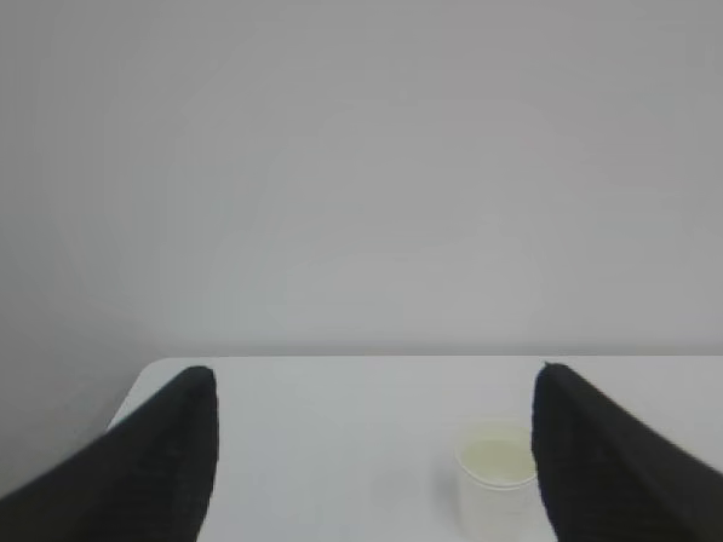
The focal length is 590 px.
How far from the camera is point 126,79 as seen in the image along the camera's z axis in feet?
1.972

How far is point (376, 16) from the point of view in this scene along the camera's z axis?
569 millimetres

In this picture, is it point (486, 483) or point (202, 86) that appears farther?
point (202, 86)

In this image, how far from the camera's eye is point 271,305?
2.412 feet

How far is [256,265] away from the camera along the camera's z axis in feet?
2.320

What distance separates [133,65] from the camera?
0.594 meters

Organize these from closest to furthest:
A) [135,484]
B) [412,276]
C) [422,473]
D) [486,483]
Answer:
[135,484], [486,483], [422,473], [412,276]

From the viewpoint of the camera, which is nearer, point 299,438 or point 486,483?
point 486,483

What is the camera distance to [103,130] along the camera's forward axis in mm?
628

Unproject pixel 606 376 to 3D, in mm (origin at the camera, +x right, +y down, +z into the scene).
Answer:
(278, 120, 685)

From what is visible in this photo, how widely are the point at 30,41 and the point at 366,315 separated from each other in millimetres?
460

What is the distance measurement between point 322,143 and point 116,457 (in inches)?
22.51

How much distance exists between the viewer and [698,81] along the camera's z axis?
23.14 inches

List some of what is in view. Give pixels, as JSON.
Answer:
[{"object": "paper cup", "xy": [494, 480]}]

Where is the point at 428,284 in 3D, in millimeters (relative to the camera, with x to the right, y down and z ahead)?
(80, 17, 713)

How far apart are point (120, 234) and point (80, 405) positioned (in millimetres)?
283

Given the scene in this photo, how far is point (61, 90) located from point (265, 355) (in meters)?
0.382

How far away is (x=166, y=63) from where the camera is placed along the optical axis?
592 mm
